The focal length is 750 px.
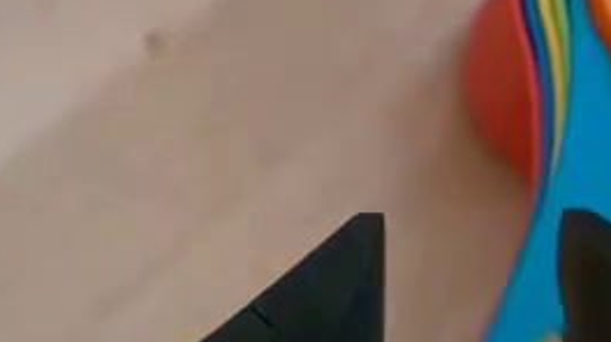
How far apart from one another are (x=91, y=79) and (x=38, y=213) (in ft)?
0.127

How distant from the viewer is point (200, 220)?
0.672ft

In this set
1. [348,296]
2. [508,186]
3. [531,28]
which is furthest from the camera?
[508,186]

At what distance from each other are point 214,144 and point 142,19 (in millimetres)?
42

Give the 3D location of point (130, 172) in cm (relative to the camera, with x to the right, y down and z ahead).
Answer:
(-4.5, 0.0, 20.5)

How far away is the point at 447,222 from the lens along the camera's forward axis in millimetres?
217

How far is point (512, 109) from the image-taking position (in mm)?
211

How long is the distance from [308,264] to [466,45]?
0.545 ft

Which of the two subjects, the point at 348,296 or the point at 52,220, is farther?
the point at 52,220

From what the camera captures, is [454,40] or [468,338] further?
[454,40]

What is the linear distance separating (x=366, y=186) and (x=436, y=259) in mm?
29

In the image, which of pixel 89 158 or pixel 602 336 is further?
pixel 89 158

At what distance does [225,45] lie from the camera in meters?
0.221

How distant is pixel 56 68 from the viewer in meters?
0.210

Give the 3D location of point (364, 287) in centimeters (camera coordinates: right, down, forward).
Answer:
(0.7, 1.3, 8.3)

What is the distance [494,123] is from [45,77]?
0.415 feet

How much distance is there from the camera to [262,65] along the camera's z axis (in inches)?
8.71

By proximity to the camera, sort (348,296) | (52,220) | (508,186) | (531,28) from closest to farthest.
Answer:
(348,296), (531,28), (52,220), (508,186)

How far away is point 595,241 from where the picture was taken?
88 mm

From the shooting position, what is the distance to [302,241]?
0.208 m

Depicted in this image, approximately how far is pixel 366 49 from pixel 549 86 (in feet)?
0.249

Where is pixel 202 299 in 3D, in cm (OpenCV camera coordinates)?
(-2.5, 3.2, 19.9)

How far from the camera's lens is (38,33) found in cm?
21.2
